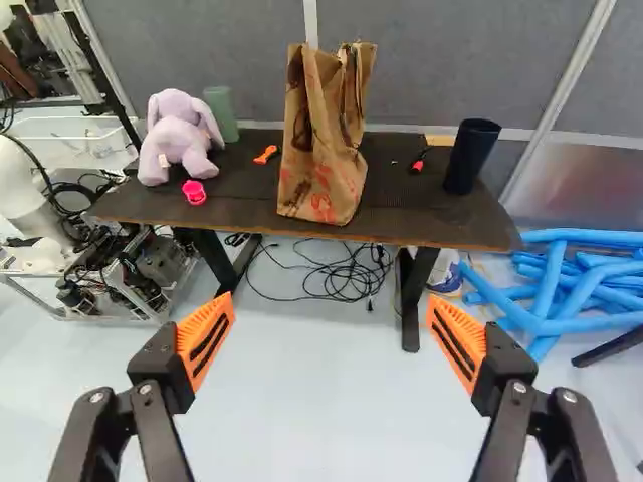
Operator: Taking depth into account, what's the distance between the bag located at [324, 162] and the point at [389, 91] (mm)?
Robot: ~664 mm
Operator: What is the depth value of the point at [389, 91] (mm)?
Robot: ~893 mm
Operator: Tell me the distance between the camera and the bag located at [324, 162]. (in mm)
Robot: ~445 mm
